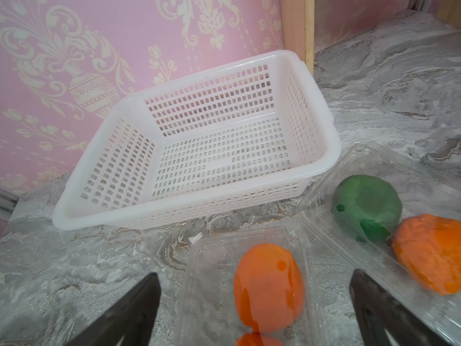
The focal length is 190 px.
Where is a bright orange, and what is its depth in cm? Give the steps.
Pixel: (268, 285)
Opposite edges: (234, 294), (301, 281)
Apparent span = √((301 - 234)² + (294 - 281)²) = 68 px
Real span ≈ 6.3 cm
Distance from the camera = focal length · real span / apparent span = 190 · 6.3 / 68 = 17.6 cm
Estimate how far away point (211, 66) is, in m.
0.467
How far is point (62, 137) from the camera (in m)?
0.438
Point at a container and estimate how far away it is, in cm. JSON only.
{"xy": [220, 141], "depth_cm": 39.7}
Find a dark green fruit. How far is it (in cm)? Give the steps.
Pixel: (366, 208)
Opposite edges: (359, 240), (373, 176)
Apparent span = √((373 - 359)² + (240 - 176)²) = 66 px
Real span ≈ 7.0 cm
Distance from the camera = focal length · real span / apparent span = 190 · 7.0 / 66 = 20.2 cm
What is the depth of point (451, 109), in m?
0.323
